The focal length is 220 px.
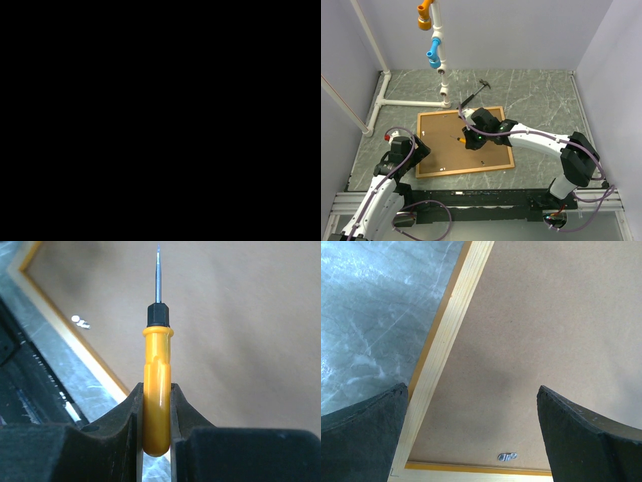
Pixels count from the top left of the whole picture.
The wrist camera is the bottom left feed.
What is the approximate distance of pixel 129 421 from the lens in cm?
8.2

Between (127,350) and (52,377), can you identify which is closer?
(127,350)

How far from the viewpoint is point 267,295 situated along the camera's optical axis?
0.199m

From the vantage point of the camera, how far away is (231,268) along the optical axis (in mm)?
205

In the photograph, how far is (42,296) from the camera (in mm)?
274

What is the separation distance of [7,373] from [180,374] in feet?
0.862

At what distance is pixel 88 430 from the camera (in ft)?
0.236

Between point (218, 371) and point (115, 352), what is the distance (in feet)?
0.387

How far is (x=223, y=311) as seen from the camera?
0.212m

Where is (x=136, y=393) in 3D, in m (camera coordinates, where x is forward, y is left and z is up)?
(0.121, 0.013, -0.018)

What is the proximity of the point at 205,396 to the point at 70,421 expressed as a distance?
7.60 inches

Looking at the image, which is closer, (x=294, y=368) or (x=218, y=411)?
(x=294, y=368)

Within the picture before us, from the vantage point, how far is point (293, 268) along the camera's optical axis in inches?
7.44

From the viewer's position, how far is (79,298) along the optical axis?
0.856ft

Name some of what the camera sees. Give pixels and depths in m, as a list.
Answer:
- board [277, 341]: 0.202 m
- handle [157, 381]: 0.121 m

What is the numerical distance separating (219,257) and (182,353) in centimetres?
10.1

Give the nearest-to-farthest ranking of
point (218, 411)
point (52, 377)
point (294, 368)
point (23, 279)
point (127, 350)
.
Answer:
point (294, 368) < point (218, 411) < point (127, 350) < point (23, 279) < point (52, 377)

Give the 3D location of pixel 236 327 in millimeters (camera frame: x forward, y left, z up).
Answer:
(211, -74, 34)
